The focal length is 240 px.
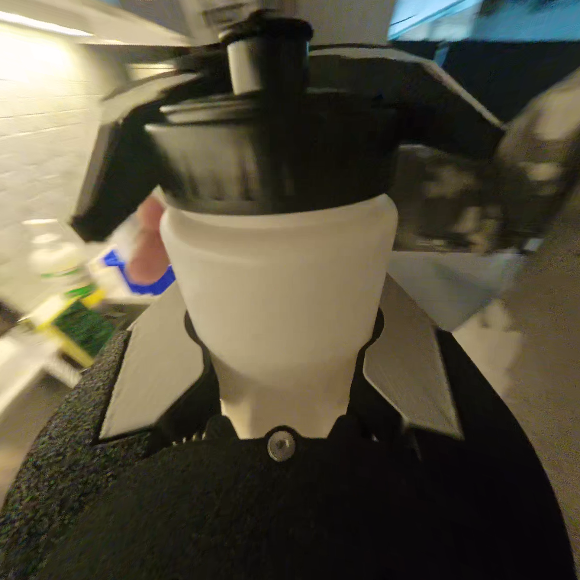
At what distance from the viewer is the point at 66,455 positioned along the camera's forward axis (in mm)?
54

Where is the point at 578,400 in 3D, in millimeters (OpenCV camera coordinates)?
(148, 56, 124)

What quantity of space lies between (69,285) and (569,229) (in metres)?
0.73

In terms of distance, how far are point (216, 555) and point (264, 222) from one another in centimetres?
5.8

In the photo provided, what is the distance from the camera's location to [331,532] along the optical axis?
0.134ft

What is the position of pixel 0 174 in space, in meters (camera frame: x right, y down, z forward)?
(-0.558, -0.223, 0.469)

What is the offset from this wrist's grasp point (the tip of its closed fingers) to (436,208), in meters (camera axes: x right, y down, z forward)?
(0.143, -0.065, 0.085)

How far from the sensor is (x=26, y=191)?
1.691 ft

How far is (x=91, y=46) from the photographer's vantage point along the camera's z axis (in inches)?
26.23

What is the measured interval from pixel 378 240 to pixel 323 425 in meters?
0.07

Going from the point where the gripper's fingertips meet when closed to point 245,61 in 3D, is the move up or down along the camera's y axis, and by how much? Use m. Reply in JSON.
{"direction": "up", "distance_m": 0.031}

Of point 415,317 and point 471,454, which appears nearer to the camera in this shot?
point 471,454

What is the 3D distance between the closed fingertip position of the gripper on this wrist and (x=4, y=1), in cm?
70.3

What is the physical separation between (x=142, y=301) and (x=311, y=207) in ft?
2.12

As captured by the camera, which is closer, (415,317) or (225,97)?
(225,97)

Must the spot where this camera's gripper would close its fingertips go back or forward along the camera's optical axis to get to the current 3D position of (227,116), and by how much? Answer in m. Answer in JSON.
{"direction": "back", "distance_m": 0.112}

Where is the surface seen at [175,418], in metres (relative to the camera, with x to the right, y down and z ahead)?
(-0.029, 0.032, 0.061)

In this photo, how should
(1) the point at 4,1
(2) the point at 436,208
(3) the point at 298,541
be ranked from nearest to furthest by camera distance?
(3) the point at 298,541 < (2) the point at 436,208 < (1) the point at 4,1

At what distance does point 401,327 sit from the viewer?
3.50 inches

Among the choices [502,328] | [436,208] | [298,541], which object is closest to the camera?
[298,541]

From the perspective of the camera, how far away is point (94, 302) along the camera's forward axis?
553mm

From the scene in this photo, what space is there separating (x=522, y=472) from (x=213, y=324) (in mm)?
78

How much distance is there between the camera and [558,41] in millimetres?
2718

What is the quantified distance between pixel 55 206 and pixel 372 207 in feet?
2.63

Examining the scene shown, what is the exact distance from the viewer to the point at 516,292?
0.609ft

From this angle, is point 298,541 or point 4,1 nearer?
point 298,541

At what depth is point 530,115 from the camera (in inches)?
7.07
